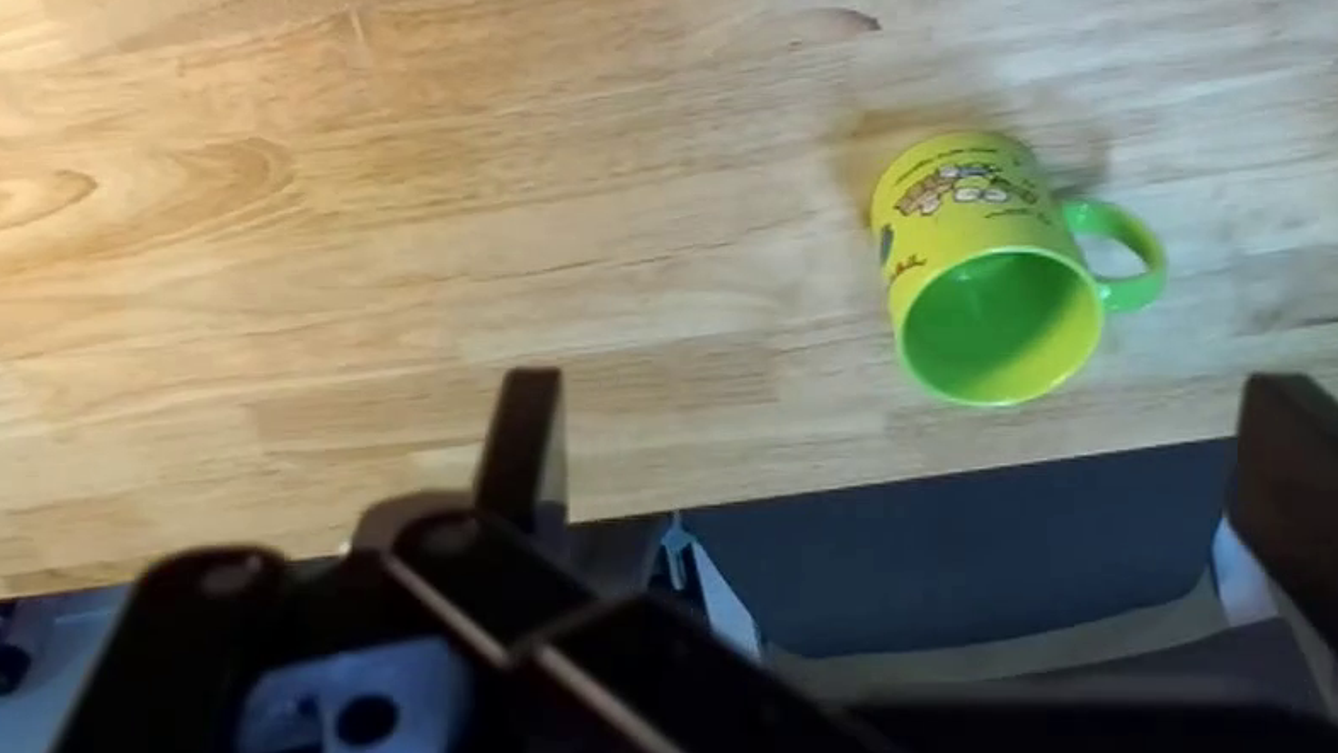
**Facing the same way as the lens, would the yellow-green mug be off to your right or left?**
Right.

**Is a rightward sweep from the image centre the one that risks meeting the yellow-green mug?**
Yes.

